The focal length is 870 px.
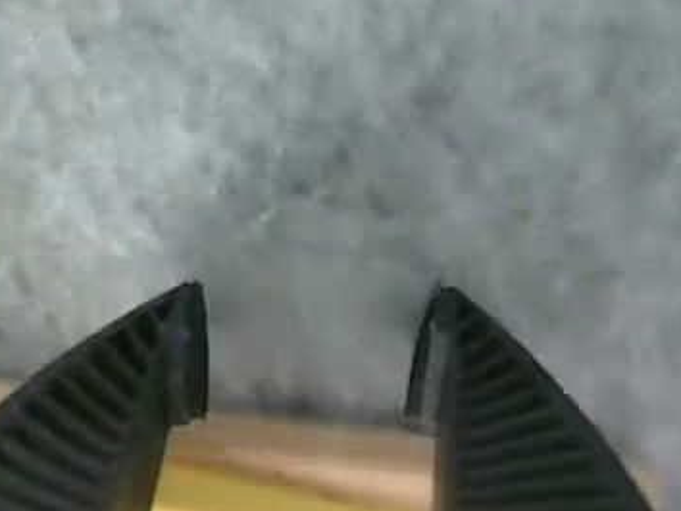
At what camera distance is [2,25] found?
0.123 m

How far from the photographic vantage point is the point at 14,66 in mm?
125

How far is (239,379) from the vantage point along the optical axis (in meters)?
0.148

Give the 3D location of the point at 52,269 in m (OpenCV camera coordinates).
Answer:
(-0.047, 0.002, 0.139)

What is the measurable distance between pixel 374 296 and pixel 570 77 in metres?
0.046

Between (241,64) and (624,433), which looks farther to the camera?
(624,433)

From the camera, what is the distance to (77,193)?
0.134 meters

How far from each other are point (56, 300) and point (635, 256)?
0.093 m

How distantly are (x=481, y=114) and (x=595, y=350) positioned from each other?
4.5cm

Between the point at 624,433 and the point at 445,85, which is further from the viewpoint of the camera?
the point at 624,433

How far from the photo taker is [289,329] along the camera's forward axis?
145 mm

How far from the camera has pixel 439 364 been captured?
12.2 centimetres

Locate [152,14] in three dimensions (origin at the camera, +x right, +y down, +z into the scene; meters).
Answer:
(-0.027, -0.035, 0.123)

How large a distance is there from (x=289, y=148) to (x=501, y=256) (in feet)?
0.124

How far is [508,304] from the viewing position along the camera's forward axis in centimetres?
14.4

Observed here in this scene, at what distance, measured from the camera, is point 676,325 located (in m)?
0.147

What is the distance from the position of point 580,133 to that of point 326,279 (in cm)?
4.5

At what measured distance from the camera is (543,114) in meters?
0.131

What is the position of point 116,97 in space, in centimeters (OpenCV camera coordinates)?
(-3.4, -2.4, 12.8)

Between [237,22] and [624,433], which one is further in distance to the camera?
[624,433]

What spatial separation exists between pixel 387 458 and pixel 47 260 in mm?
64
